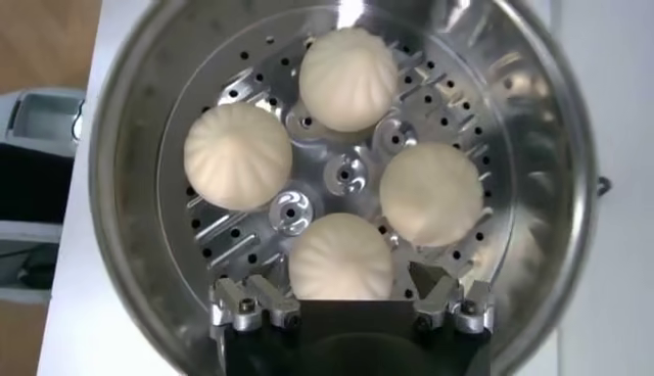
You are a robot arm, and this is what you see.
[INFO] depth order the spot at pixel 556,255 vs the spot at pixel 283,308 - farther: The spot at pixel 556,255.
[INFO] more remote of the spot at pixel 73,312 and the spot at pixel 615,207: The spot at pixel 615,207.
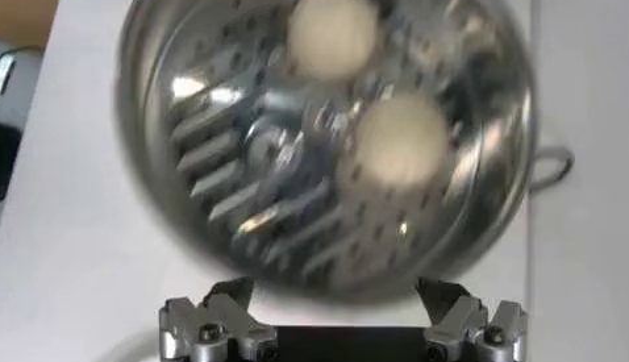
[INFO] depth order the spot at pixel 9,148 vs the spot at pixel 417,16 - farther: The spot at pixel 9,148.
[INFO] more remote of the spot at pixel 261,238 and the spot at pixel 157,240: The spot at pixel 157,240.
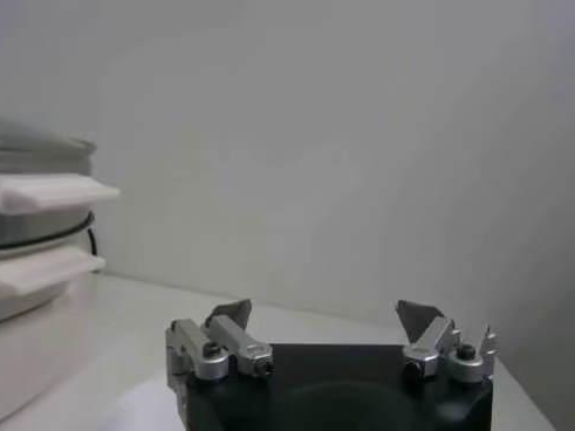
[INFO] depth order the spot at pixel 550,21 vs the spot at pixel 387,395 - farther: The spot at pixel 550,21.
[INFO] more remote of the spot at pixel 303,253 and the spot at pixel 80,226: The spot at pixel 303,253.
